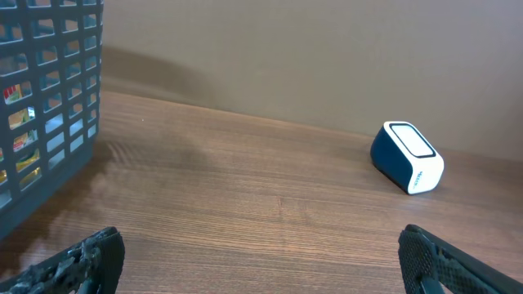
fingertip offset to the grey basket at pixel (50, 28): Left by 7.6in, then up by 2.5in, then forward by 7.6in
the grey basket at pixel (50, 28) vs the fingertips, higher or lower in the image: Higher
